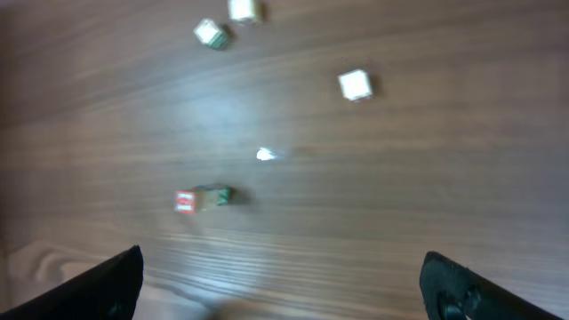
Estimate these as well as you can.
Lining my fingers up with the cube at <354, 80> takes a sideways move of 93 millimeters to the right.
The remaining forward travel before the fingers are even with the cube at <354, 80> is 314 millimeters.
